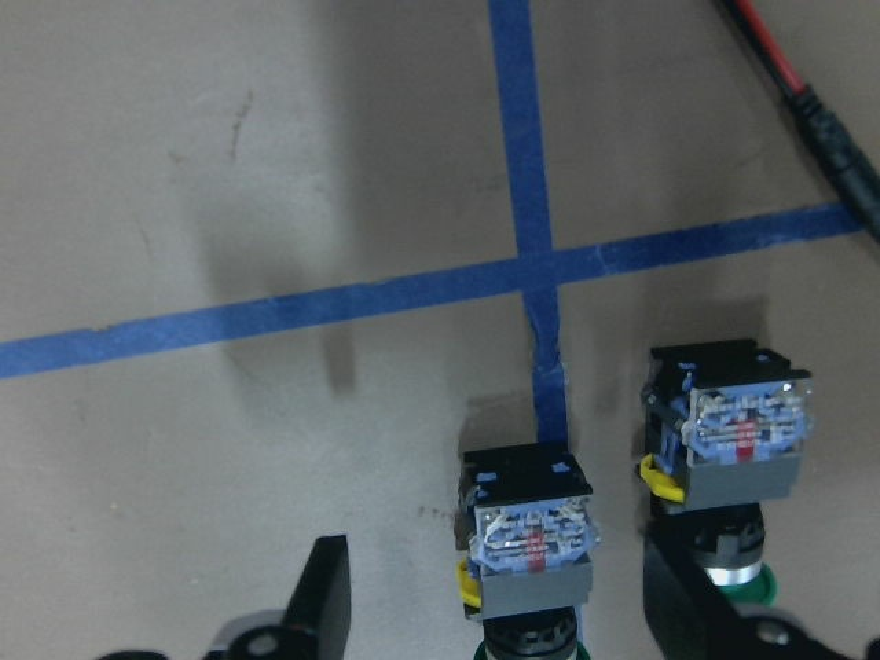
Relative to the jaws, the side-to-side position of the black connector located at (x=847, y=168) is 96 mm to the right.
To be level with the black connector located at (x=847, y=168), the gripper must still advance 23 mm.
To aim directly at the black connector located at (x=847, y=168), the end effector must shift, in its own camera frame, up.
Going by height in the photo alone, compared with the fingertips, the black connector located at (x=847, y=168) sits higher.
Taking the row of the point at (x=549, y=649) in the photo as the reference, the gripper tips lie above it.
